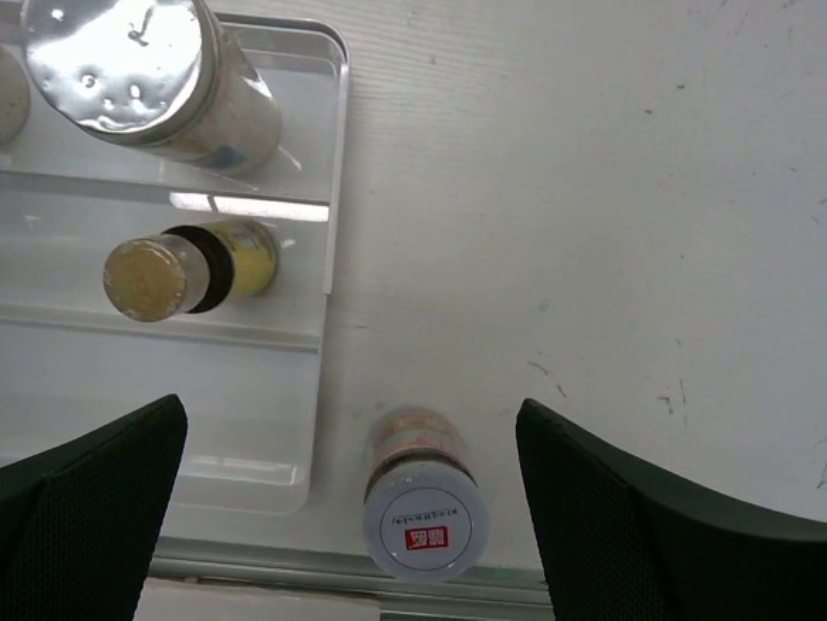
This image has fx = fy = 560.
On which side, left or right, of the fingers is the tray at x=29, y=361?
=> Left.
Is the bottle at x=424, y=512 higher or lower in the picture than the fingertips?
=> Lower.
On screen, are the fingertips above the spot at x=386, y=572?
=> Yes.
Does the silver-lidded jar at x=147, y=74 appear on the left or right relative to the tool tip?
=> Left.
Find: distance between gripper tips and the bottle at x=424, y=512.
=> 13.6 centimetres.
